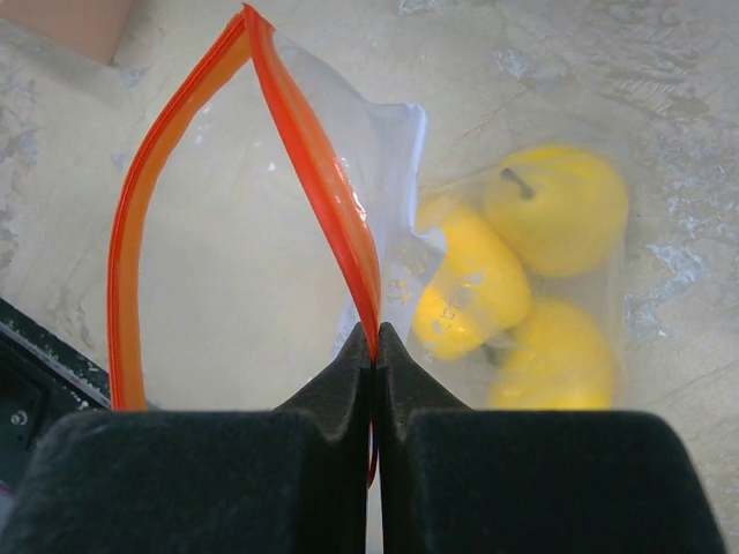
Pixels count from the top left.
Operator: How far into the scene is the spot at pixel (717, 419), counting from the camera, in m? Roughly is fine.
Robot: 0.27 metres
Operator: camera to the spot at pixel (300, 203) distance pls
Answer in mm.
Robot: 340 millimetres
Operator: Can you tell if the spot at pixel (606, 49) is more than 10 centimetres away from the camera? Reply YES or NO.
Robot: YES
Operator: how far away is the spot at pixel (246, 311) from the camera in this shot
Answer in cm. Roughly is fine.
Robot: 36 centimetres
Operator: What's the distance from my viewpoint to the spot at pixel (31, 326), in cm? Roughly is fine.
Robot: 44 centimetres
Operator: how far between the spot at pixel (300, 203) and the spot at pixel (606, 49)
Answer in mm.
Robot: 224 millimetres
